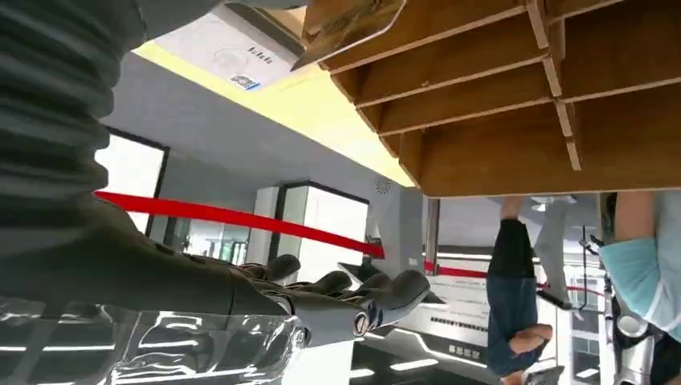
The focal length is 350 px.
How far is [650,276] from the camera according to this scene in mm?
738

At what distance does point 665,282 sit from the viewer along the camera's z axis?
715 millimetres

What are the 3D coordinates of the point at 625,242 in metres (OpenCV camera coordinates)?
(0.646, 0.108, 0.780)

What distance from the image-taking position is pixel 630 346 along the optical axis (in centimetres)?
136.1

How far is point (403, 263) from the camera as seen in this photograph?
149.0 centimetres

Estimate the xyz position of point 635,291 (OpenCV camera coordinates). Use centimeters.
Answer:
(64.6, 21.2, 75.4)

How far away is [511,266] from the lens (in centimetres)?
228.8

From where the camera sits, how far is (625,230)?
78.8cm

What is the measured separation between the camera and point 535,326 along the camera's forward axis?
2161 millimetres

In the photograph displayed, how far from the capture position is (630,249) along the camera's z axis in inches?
30.25

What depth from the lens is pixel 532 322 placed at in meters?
2.194
